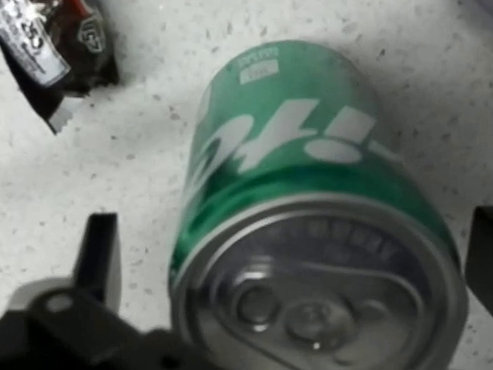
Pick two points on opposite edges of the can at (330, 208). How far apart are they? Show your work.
Real size ~ 4.9 cm
Endpoints: (180, 222), (428, 199)
Apparent size = sqrt((428 - 180)**2 + (222 - 199)**2) = 249 px
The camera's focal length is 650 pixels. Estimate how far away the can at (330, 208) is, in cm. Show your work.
Distance = focal length * real size / apparent size = 650 * 4.9 / 249 = 12.8 cm
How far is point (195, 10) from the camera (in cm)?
20.2
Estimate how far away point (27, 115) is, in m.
0.220
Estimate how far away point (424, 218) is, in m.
0.121
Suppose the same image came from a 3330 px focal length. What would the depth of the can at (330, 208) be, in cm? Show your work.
Distance = focal length * real size / apparent size = 3330 * 4.9 / 249 = 65.5 cm
